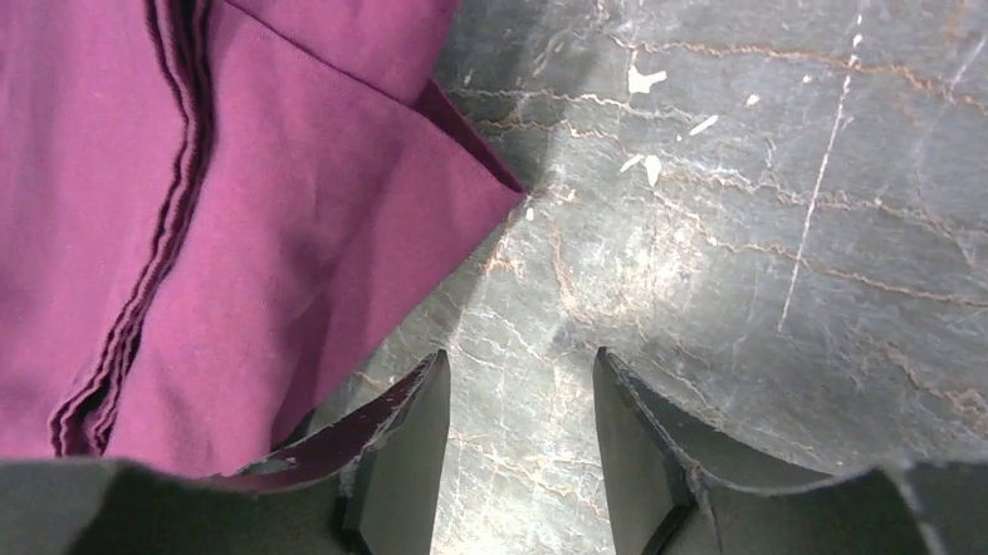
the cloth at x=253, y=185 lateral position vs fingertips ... 7 centimeters left
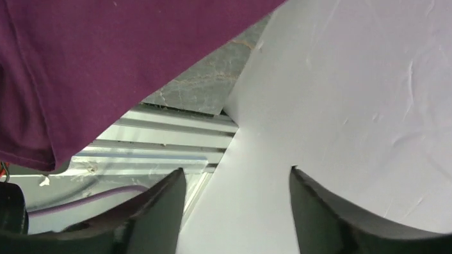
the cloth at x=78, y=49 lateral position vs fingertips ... 13 centimeters left
